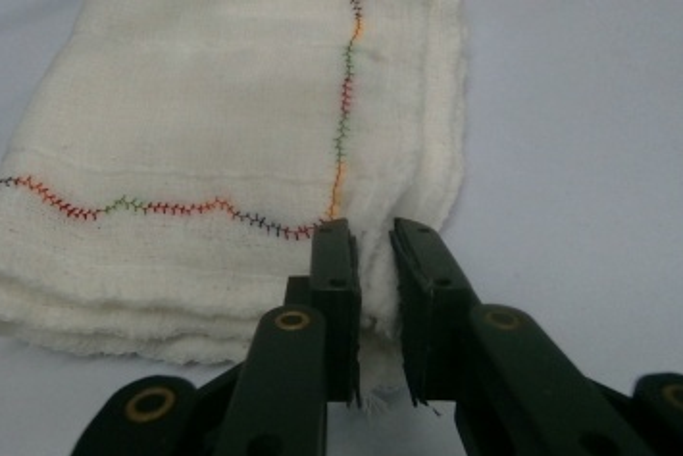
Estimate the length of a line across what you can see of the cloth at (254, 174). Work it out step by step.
True span: about 11.9 cm
Edge pixels: (15, 131), (449, 210)
Apparent span = sqrt((449 - 15)^2 + (210 - 131)^2) = 441 px
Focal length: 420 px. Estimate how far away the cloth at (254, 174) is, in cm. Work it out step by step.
Distance from the camera = focal length * true span / apparent span = 420 * 11.9 / 441 = 11.3 cm
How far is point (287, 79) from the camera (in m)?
0.12
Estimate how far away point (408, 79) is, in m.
0.13
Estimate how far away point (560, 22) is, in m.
0.16
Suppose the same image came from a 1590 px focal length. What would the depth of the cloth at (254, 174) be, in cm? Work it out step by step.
Distance from the camera = focal length * true span / apparent span = 1590 * 11.9 / 441 = 42.9 cm
